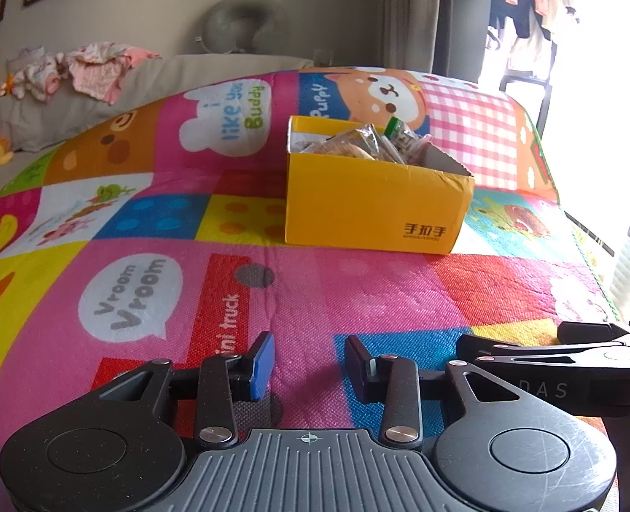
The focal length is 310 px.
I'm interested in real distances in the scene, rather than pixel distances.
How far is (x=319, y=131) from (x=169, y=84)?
81.8cm

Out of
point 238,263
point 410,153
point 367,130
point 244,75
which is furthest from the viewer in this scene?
point 244,75

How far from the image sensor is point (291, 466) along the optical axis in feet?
0.164

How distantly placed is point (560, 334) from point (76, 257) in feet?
1.281

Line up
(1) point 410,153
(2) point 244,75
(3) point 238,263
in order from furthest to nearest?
(2) point 244,75 → (1) point 410,153 → (3) point 238,263

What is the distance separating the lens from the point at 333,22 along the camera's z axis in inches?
39.55

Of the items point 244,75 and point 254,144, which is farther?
point 244,75

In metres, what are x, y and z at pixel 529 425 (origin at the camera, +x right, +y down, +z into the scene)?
(0.051, 0.039, 0.053)

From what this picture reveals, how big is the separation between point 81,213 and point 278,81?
329 mm

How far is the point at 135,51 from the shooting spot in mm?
810

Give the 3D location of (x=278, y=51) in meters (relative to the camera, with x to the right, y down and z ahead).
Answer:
(-0.128, -0.748, 0.971)

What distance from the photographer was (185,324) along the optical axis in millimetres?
165

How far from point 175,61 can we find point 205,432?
46.25 inches

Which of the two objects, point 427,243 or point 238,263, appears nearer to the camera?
point 238,263

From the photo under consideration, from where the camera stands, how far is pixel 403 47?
2.384 feet

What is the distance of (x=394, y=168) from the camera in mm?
225

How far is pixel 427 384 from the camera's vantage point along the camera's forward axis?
9.1 centimetres

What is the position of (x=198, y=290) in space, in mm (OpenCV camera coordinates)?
(-75, 22, 192)

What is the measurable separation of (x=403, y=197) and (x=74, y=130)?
1.256m

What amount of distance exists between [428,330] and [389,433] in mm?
142

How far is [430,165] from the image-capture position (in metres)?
0.315

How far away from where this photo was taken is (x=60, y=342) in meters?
0.131

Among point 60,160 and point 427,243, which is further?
point 60,160
